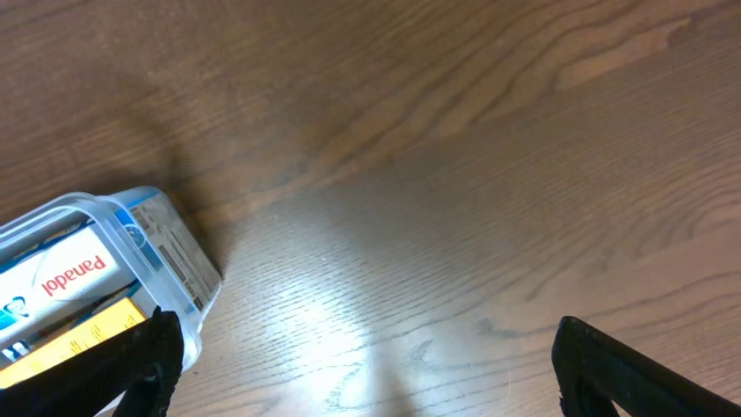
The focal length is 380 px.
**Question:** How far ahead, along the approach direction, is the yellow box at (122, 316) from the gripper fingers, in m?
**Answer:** 0.122

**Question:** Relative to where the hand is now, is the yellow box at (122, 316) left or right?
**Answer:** left

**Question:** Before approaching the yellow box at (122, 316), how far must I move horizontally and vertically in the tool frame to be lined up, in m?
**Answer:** 0.164 left, then 0.098 down

